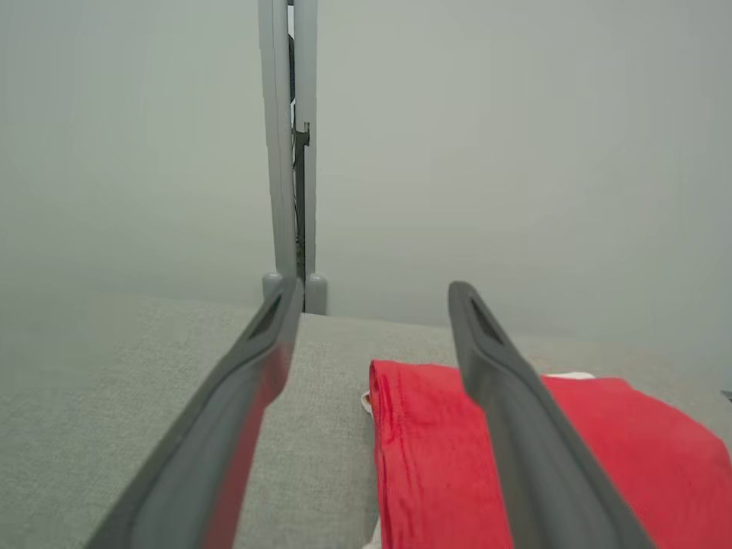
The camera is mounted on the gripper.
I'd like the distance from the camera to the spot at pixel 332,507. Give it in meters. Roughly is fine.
0.21 m
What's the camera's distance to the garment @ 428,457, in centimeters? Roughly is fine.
20 cm
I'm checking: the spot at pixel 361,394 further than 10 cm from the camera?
Yes
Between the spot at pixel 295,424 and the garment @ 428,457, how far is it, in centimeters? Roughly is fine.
11 cm
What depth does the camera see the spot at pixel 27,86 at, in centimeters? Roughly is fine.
55 cm
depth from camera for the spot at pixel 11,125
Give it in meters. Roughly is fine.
0.58 m
